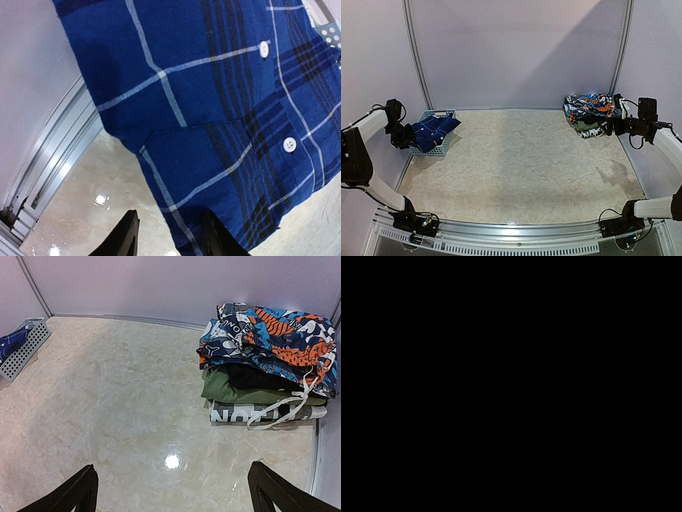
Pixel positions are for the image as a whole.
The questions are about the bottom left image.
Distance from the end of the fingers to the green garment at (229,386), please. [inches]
9.8
